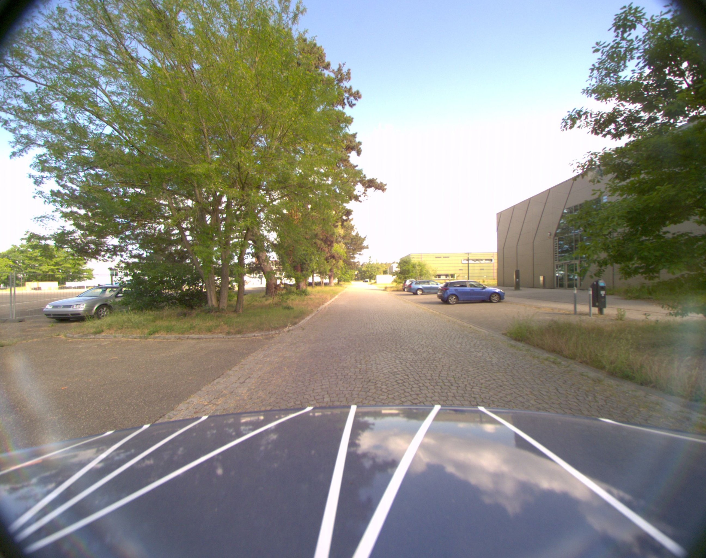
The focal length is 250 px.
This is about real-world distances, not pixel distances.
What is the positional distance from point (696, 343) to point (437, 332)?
5.60 metres

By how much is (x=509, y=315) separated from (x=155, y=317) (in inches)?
561

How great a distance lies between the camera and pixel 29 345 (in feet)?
23.1

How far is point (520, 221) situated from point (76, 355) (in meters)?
35.7

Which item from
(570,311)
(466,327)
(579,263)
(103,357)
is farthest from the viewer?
(570,311)

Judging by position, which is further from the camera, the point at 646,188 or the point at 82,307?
the point at 82,307

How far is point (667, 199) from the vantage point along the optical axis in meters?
4.25

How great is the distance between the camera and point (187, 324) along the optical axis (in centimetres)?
844

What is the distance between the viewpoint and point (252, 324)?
8.46 metres

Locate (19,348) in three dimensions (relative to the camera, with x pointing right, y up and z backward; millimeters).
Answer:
(-9207, -1826, -6821)

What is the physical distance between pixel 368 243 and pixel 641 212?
4597 centimetres

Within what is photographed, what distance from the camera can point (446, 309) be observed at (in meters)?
14.1

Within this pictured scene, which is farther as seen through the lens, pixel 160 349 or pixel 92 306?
pixel 92 306

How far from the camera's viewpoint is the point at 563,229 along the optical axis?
5.11 m

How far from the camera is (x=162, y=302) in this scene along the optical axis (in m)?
9.55

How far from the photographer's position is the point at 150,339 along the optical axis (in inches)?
274

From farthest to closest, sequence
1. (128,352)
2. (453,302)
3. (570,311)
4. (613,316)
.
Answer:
(453,302)
(570,311)
(613,316)
(128,352)

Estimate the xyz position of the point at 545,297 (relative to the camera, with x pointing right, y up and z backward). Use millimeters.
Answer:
(13239, -1104, -17204)

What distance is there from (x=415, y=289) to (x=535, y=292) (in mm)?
10108

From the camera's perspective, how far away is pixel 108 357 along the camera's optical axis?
574 cm

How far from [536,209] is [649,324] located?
23291mm

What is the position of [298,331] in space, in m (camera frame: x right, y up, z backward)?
(-1.92, -1.71, -8.55)
